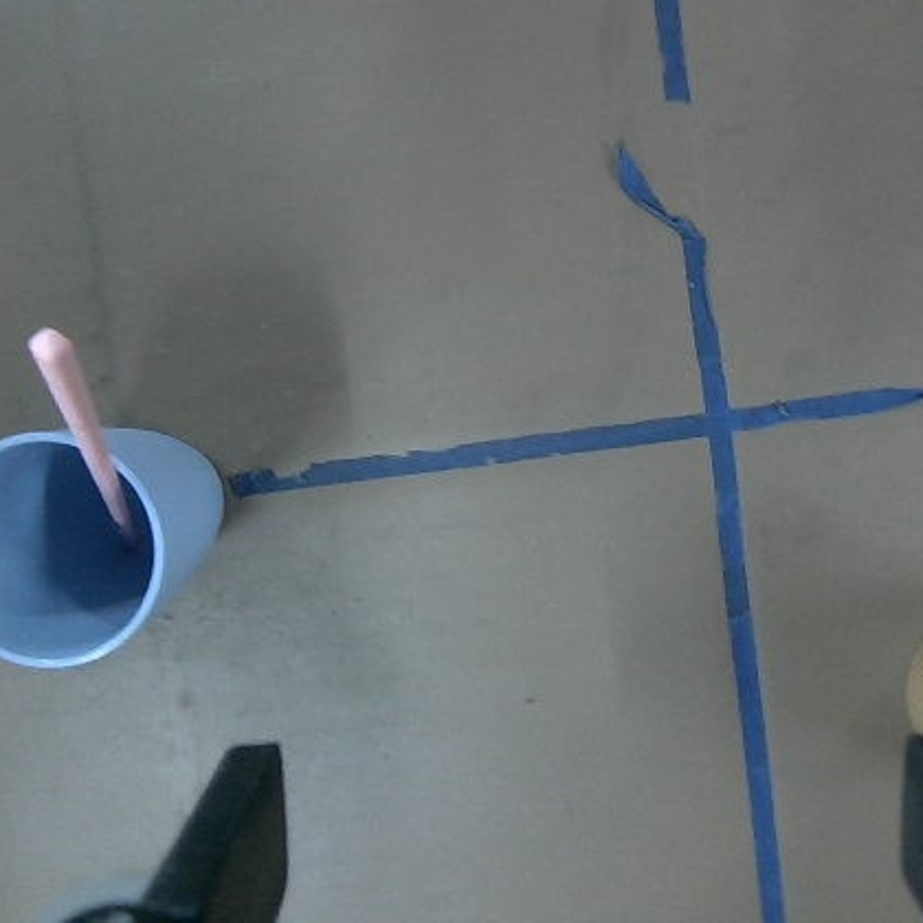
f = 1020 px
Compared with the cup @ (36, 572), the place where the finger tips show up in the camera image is lower.
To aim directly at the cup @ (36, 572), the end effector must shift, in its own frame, down.
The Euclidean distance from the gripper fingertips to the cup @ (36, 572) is 29.5 cm.
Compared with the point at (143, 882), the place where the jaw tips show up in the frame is higher.
